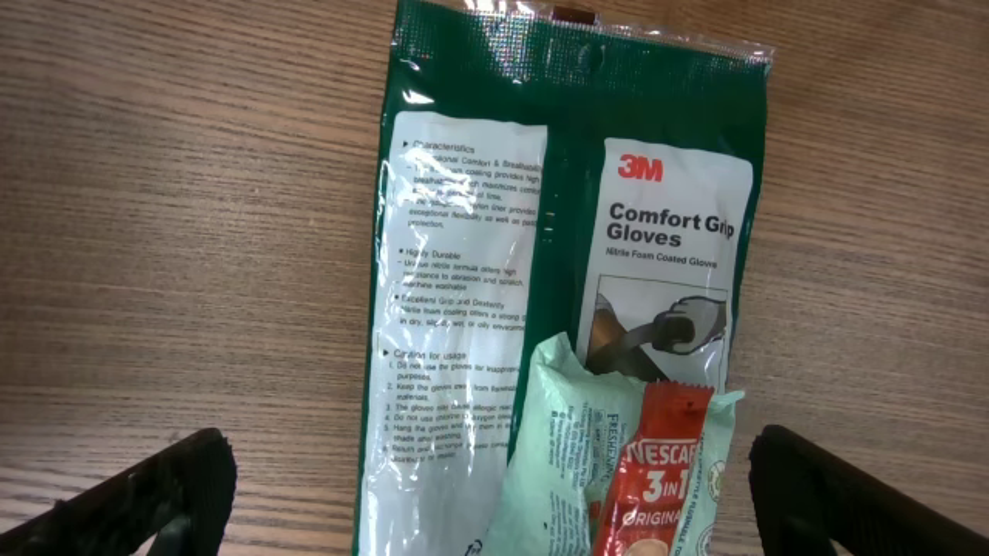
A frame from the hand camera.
- Is the green packet at (575, 122) higher or lower than the gripper's aim point in the wrist camera, and by what distance, in millimeters?
- Up by 45 mm.
- Depth reading at the red sachet at (646, 493), in millimeters?
- About 131 mm.
- Left/right offset of the red sachet at (646, 493) with respect to the end effector, in millimeters?
- Right by 41 mm.
- Sideways, where's the green packet at (575, 122) compared to the fingertips, in millimeters?
- Right by 28 mm.
- How far does the camera sit from the green packet at (575, 122), in millimeters?
- About 171 mm.
